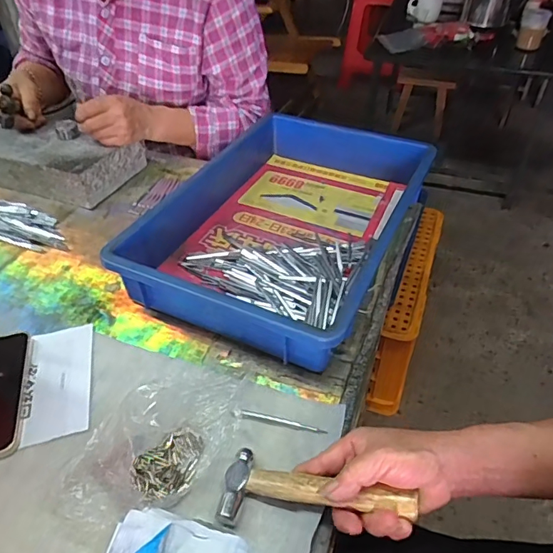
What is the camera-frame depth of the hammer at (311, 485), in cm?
38.1
